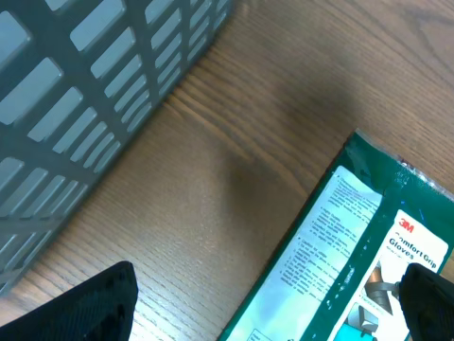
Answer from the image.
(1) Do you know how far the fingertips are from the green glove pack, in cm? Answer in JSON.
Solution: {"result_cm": 21.3}
